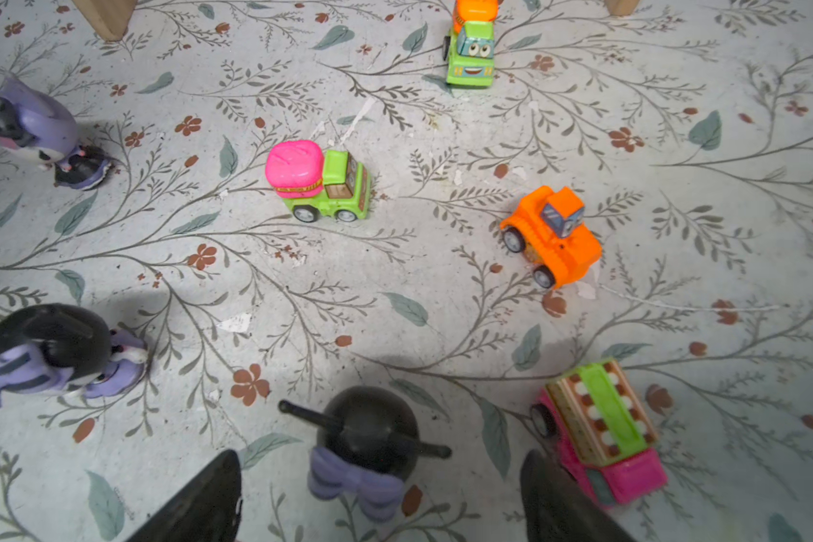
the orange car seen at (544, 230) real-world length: 4.4 cm.
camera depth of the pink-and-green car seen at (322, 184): 16.3 cm.
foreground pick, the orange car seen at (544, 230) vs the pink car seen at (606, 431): The pink car.
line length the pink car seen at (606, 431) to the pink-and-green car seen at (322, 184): 15.2 cm.
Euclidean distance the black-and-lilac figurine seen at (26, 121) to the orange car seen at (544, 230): 25.7 cm.
